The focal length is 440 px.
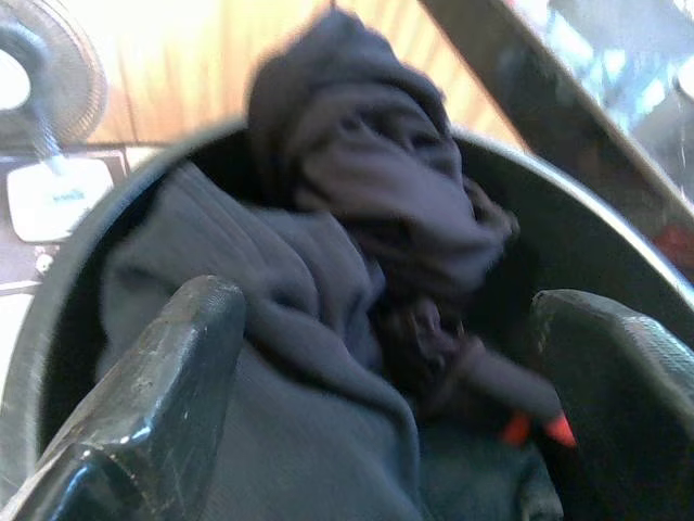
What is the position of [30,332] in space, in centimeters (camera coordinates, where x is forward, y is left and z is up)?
(13.7, 9.9, -2.2)

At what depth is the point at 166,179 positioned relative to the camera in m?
0.190

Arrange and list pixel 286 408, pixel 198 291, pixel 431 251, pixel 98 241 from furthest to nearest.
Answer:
pixel 431 251 → pixel 98 241 → pixel 286 408 → pixel 198 291

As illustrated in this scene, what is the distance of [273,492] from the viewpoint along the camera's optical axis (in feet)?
0.350

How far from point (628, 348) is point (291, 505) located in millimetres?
82

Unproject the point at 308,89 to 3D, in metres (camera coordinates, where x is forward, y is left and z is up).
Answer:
(0.204, 0.020, 0.079)

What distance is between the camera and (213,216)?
13.4cm

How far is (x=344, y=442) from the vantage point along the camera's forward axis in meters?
0.114

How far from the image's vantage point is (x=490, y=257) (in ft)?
0.762

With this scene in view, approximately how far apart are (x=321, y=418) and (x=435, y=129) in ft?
0.528

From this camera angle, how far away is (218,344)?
81mm

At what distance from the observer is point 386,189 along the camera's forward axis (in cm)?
20.1

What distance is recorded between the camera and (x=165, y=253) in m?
0.130

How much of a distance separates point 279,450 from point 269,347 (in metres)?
0.026

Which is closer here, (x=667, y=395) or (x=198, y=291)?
(x=667, y=395)

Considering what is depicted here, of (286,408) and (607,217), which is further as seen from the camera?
(607,217)

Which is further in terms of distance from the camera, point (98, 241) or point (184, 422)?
point (98, 241)

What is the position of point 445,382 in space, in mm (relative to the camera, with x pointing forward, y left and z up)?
(237, -50, -65)

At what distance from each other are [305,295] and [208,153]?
0.118 meters

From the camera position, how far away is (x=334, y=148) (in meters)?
0.204

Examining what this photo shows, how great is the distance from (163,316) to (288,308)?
52mm

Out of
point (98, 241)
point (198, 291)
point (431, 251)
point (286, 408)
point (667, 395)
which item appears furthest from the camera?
point (431, 251)
